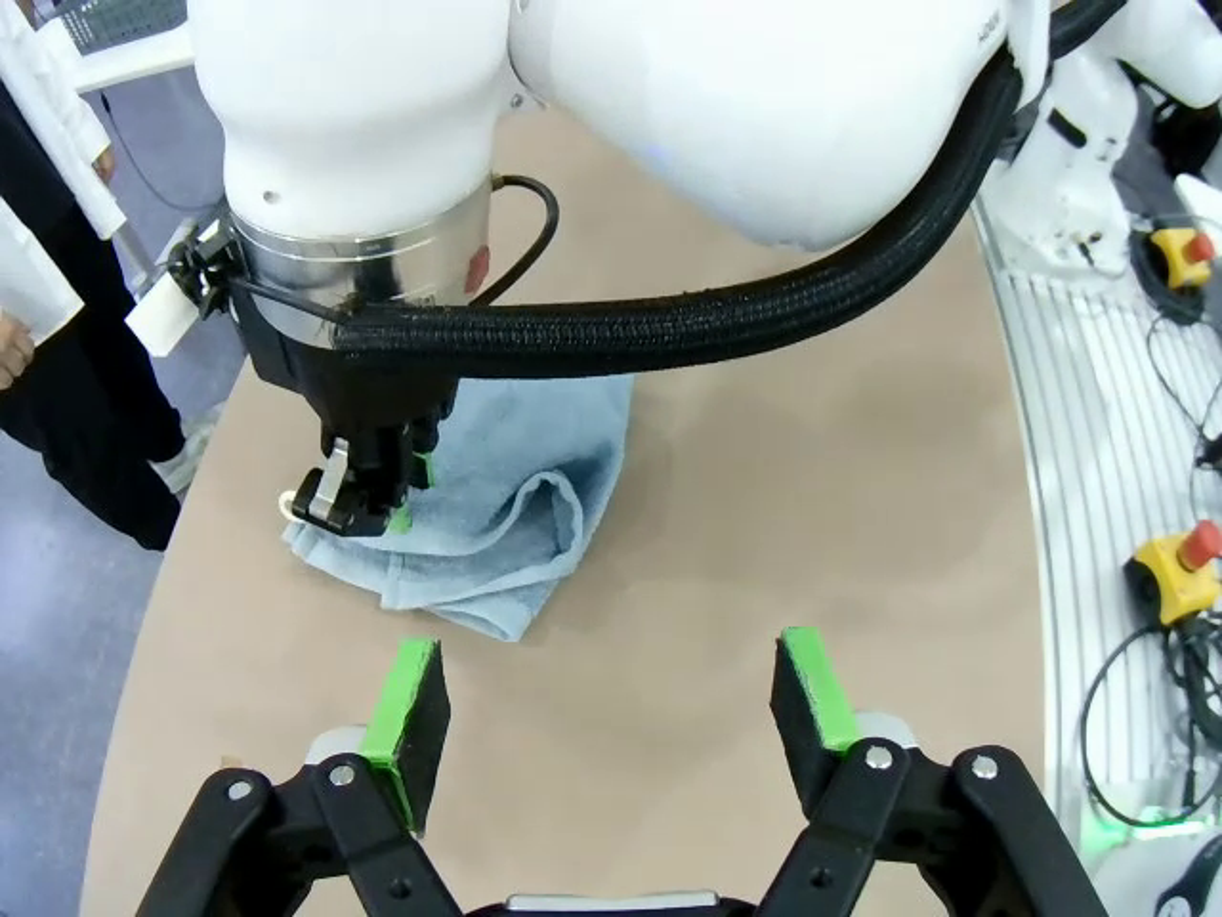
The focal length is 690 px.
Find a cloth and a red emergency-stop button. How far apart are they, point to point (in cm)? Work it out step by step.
Cloth: pixel (527, 459), depth ≈ 42.0 cm
Red emergency-stop button: pixel (1203, 545), depth ≈ 46.1 cm
Gap in the image plane ≈ 59.4 cm
Depth gap = 46.1 - 42.0 = 4.1 cm
Total distance = √(gap in the image plane² + depth gap²) = √(59.4² + 4.1²) = 59.5 cm
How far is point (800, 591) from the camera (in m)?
0.407
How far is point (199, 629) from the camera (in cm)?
39.1
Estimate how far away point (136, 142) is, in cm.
213.4
